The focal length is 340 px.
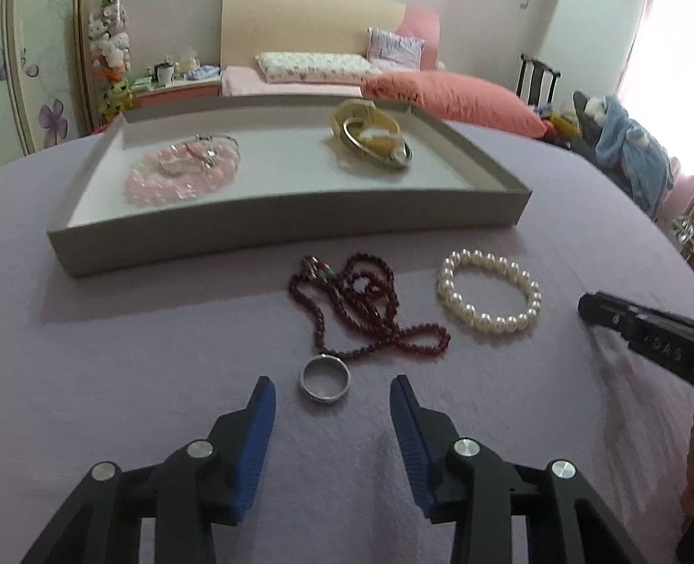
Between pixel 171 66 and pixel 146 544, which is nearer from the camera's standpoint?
pixel 146 544

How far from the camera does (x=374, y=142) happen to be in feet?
0.86

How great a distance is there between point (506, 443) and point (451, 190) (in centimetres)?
14.8

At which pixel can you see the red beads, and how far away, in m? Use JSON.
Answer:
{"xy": [362, 308], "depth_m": 0.163}

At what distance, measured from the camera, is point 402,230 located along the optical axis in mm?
217

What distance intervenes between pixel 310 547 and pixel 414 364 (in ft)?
0.30

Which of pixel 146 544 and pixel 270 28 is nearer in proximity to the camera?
pixel 146 544

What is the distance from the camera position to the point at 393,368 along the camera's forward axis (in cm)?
14.6

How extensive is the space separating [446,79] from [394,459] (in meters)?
1.44

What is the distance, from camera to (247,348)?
0.463 feet

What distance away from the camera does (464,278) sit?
196mm

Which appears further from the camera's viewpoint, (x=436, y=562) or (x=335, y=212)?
(x=335, y=212)

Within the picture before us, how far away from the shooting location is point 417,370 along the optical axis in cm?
14.7

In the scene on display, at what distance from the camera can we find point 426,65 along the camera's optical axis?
6.564ft

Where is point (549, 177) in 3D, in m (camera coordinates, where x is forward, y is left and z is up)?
(0.380, -0.275, 0.145)

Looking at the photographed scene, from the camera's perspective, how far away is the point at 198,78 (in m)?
1.46

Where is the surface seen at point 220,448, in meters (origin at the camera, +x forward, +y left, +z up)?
(0.074, 0.033, -0.043)

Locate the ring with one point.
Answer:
[324, 379]

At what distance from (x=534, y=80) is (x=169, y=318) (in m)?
2.90
